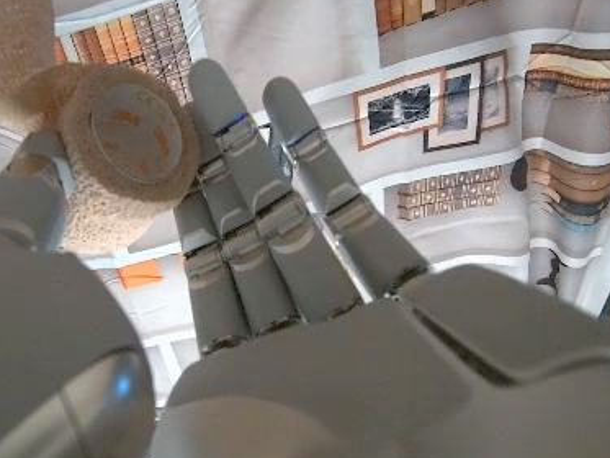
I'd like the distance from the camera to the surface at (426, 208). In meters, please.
About 0.613 m.
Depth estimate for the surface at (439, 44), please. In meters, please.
About 0.515 m.
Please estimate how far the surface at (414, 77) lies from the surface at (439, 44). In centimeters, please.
About 4.4 cm.
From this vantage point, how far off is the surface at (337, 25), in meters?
About 0.467 m.
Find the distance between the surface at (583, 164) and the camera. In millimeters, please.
About 628 mm.
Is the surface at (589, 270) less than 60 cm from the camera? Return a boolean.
False
